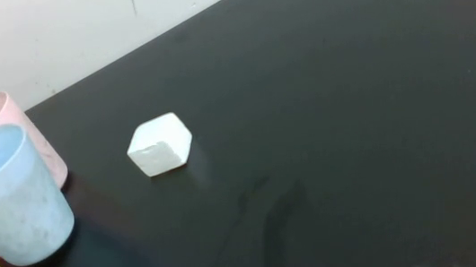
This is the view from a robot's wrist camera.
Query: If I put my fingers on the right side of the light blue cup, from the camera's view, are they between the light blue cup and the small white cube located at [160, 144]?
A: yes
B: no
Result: A
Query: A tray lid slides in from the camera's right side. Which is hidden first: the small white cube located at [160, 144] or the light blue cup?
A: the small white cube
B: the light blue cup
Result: A
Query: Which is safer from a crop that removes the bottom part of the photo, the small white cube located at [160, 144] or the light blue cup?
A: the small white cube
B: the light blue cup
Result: A
